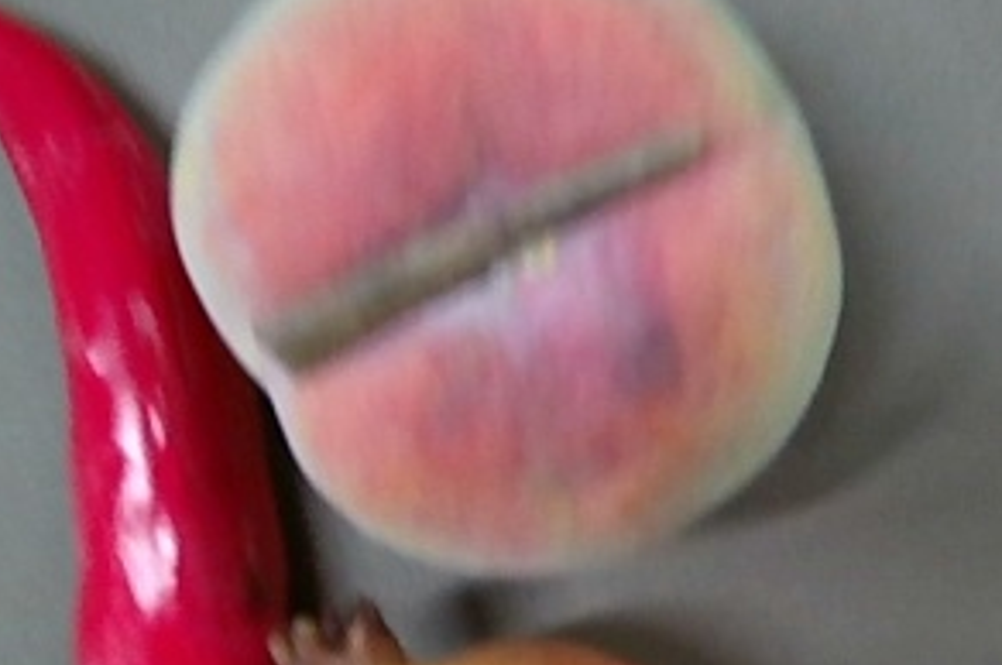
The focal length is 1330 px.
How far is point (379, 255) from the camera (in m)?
0.150
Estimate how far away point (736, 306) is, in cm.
14.6
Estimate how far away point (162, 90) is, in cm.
21.6
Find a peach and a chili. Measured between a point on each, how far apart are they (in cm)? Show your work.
Peach: at (509, 238), depth ≈ 14.7 cm
Chili: at (173, 488), depth ≈ 19.7 cm
Gap across the image ≈ 6.3 cm
Depth gap = 19.7 − 14.7 = 5.0 cm
Total distance = √(gap across the image² + depth gap²) = √(6.3² + 5.0²) = 8.0 cm
